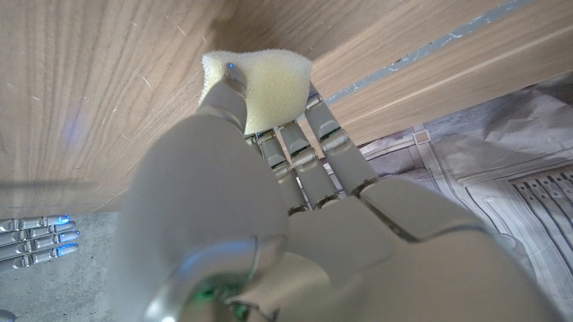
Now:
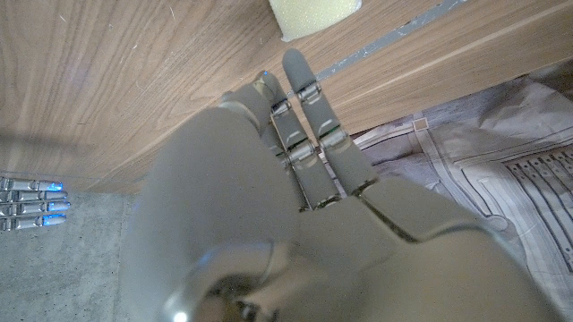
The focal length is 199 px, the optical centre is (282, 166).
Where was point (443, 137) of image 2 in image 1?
[446, 151]
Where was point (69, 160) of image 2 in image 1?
[71, 194]
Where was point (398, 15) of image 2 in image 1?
[387, 56]
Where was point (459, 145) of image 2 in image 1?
[463, 160]
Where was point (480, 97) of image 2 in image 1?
[484, 107]
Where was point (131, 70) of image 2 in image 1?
[115, 126]
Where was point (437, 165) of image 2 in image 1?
[440, 182]
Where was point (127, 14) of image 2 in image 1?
[100, 88]
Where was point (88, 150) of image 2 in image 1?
[87, 186]
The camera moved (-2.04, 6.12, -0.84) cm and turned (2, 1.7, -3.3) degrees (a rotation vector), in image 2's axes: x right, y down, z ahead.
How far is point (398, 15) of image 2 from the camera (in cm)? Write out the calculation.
Match in image 1: (387, 56)
Lens distortion: small, but non-square pixels can throw off triangulation
Depth by eye ≈ 21.6 cm
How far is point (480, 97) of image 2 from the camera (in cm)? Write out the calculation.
Match in image 1: (484, 107)
Lens distortion: small
With the camera's turn undone = (484, 107) rotated by (-2, -1.7, 3.3) degrees = (473, 127)
Disparity in y = 127 - 97 = 30 px
Pixels from centre = 127 - 166 = -39 px
Depth = (focal length · move down - pixels from centre · move ahead) / disparity = (199 · 6.12 - (-39) · (-0.84)) / 30 = (1217.88 - 32.76) / 30 = 1185.12 / 30 = 39.5 cm
